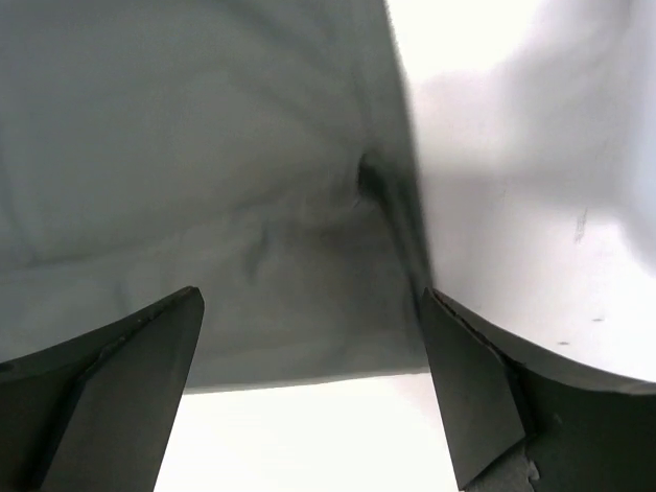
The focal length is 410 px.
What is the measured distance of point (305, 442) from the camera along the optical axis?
0.993 ft

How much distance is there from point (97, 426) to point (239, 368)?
0.21 metres

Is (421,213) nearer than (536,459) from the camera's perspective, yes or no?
No

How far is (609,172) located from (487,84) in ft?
0.23

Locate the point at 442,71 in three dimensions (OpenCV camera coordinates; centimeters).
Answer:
(5.1, -7.8, 18.3)

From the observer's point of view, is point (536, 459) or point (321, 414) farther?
point (321, 414)

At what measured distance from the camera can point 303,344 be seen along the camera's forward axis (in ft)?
0.86

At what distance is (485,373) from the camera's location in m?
0.09

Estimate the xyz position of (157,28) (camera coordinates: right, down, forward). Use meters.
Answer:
(-0.083, -0.106, 0.199)

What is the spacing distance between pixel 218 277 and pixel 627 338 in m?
0.23

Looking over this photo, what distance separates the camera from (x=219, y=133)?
21.5 cm

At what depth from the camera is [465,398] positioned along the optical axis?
10.3cm

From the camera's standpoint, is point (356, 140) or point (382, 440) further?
point (382, 440)

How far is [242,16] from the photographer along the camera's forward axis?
19.0 cm

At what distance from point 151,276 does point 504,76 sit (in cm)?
22.9

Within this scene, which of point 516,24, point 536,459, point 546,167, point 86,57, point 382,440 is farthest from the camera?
point 382,440

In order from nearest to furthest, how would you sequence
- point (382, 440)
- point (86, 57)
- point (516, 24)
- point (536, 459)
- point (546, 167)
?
point (536, 459), point (516, 24), point (546, 167), point (86, 57), point (382, 440)

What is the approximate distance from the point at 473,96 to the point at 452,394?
13.4 centimetres

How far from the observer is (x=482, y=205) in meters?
0.20

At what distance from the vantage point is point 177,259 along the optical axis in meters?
0.25

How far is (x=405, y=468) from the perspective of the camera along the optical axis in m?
0.29

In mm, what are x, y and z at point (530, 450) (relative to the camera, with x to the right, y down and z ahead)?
(35, 36, 70)

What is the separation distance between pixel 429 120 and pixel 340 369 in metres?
0.16
